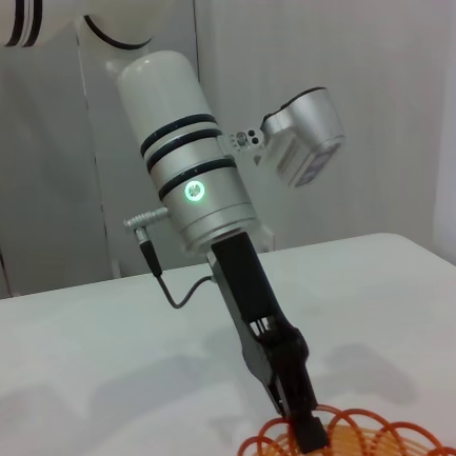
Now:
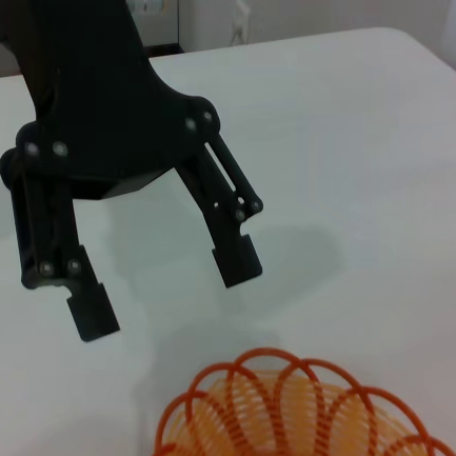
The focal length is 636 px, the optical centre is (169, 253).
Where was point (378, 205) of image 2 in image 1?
[394, 361]
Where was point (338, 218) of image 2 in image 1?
[362, 371]
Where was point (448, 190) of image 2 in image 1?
[451, 347]
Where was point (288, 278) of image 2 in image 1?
[325, 416]
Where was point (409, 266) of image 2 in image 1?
[425, 405]
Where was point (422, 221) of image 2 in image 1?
[432, 371]
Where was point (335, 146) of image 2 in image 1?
[354, 319]
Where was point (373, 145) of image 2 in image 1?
[385, 317]
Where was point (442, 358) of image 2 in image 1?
out of view
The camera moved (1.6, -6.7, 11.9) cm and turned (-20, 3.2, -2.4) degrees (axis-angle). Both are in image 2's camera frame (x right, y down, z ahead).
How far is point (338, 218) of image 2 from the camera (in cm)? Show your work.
In image 1: (362, 371)
Lens distortion: small
Without the rotation = (362, 371) rotated by (20, -3.2, 2.4) degrees = (322, 154)
Shift in y = 154 - 218 = -64 px
Pixels from centre = 154 - 253 = -99 px
Depth = (focal length × move down - pixels from centre × move ahead) / shift = (636 × (-6.7) - (-99) × 11.9) / (-64) = (-4261.2 - (-1178.1)) / (-64) = -3083.1 / (-64) = 48.2 cm
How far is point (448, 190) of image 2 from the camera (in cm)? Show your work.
In image 1: (451, 347)
Lens distortion: small
Without the rotation = (451, 347) rotated by (20, -3.2, 2.4) degrees = (412, 134)
Shift in y = 134 - 190 = -56 px
Pixels from centre = 134 - 253 = -119 px
Depth = (focal length × move down - pixels from centre × move ahead) / shift = (636 × (-6.7) - (-119) × 11.9) / (-56) = (-4261.2 - (-1416.1)) / (-56) = -2845.1 / (-56) = 50.8 cm
